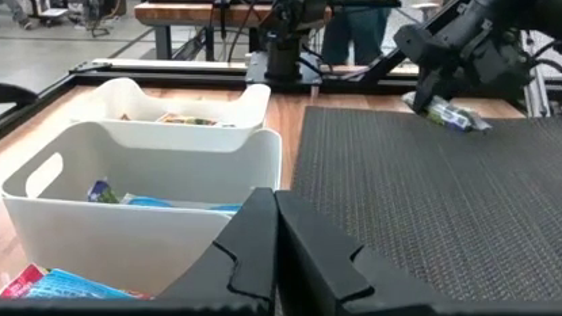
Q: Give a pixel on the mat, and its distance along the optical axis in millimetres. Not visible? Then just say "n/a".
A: (454, 214), 433mm
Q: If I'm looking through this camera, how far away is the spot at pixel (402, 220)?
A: around 419mm
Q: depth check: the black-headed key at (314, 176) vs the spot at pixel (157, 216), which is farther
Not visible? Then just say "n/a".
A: n/a
